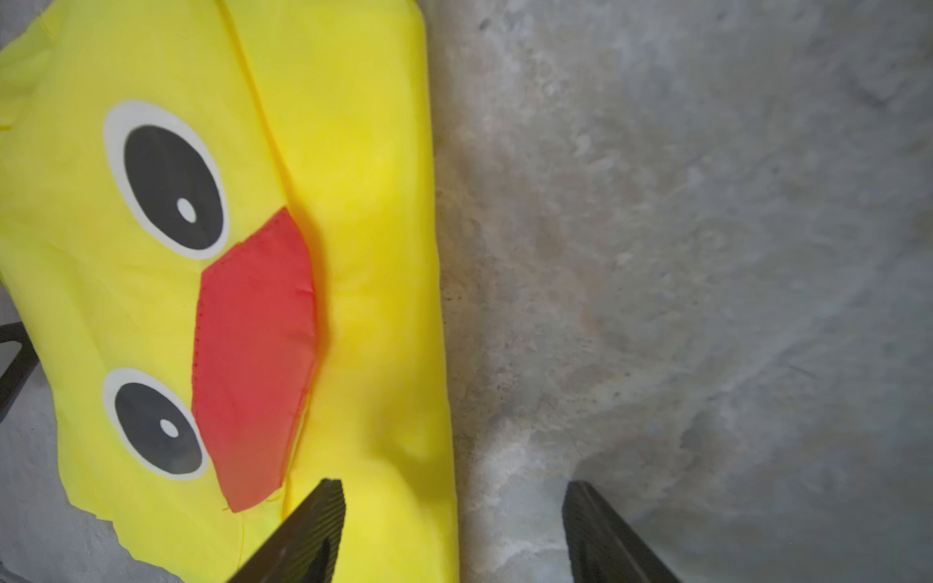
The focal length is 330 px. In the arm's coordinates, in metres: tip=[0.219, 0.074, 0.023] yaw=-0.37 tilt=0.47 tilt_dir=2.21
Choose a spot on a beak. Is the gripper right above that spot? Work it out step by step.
Beak: at (257, 322)
Spot straight below the gripper: (472, 461)
Gap right in the picture ≈ -0.076 m
Gap up in the picture ≈ 0.039 m
Picture right, in the arm's axes = (cos(yaw), sin(yaw)) = (cos(-0.37), sin(-0.37)) = (0.932, -0.362)
Picture up, in the arm's axes = (-sin(yaw), cos(yaw)) = (0.362, 0.932)
Move = gap right · picture right + gap up · picture up = -0.076 · (0.932, -0.362) + 0.039 · (0.362, 0.932) = (-0.057, 0.064) m
Target = tip + move = (0.219, 0.074) + (-0.057, 0.064) = (0.162, 0.138) m
Distance to move = √((-0.057)² + 0.064²) = 0.086 m
Lined up (within 0.02 m)? 0.086 ≥ 0.02, so no
